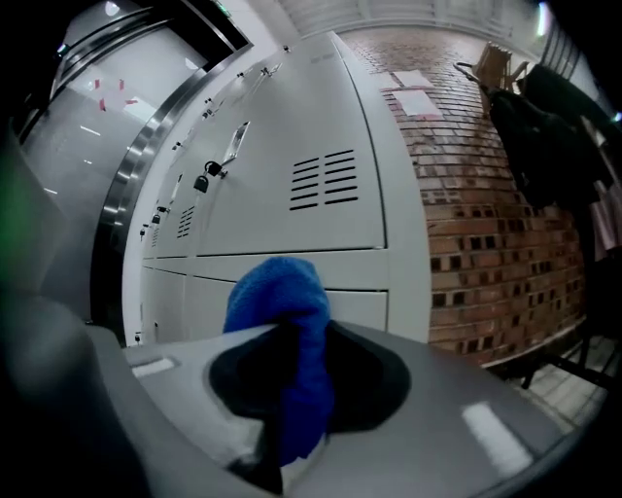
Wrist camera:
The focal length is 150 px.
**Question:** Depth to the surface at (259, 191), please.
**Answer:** 17.1 cm.

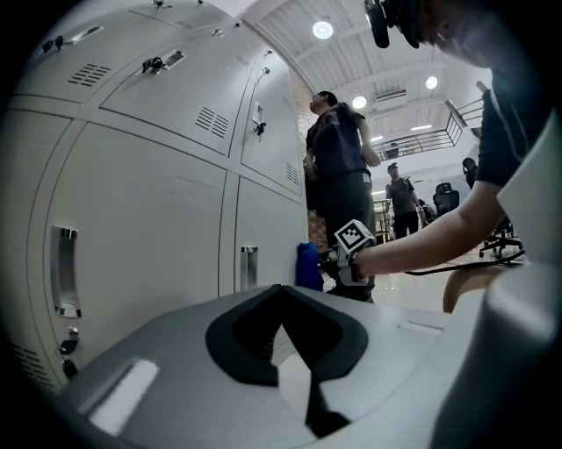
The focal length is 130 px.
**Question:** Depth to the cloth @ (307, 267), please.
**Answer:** 36.0 cm.

